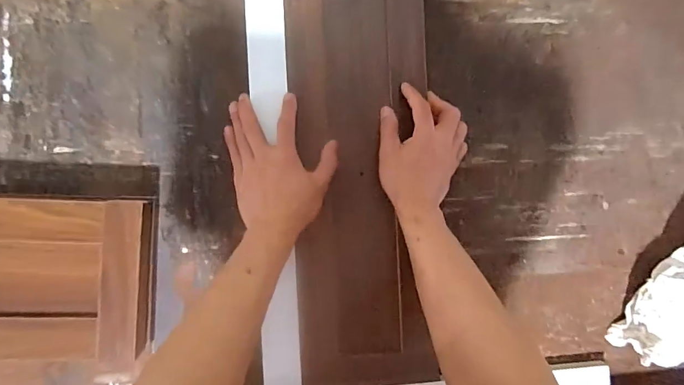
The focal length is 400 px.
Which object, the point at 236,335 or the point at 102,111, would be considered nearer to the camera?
the point at 236,335

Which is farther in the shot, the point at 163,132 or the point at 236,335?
the point at 163,132

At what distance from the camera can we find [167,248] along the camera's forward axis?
0.50 metres

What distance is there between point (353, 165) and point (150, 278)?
0.907 ft

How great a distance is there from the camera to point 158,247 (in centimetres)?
50.3

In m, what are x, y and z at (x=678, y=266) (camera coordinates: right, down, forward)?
(0.432, 0.095, 0.503)

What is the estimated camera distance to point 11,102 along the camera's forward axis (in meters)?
0.48

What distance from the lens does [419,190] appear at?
45.4 centimetres

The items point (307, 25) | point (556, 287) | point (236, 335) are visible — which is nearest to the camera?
point (236, 335)

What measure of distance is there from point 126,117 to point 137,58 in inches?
2.87

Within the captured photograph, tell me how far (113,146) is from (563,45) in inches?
23.10

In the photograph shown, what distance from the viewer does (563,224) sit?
0.53m

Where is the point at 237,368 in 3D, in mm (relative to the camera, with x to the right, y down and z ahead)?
(-86, 146, 342)

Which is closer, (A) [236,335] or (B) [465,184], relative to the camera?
(A) [236,335]

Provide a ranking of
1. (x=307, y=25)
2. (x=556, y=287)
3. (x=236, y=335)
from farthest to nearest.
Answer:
1. (x=556, y=287)
2. (x=307, y=25)
3. (x=236, y=335)

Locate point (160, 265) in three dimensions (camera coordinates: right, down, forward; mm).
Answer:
(-221, 88, 500)

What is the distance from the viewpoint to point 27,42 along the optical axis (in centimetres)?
48.7

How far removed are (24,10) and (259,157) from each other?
33.7 cm

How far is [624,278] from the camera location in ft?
1.76

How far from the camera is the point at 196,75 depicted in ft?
1.61

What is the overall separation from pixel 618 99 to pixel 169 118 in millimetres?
591

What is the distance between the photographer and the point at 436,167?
1.493ft

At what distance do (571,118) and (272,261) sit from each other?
42.8cm
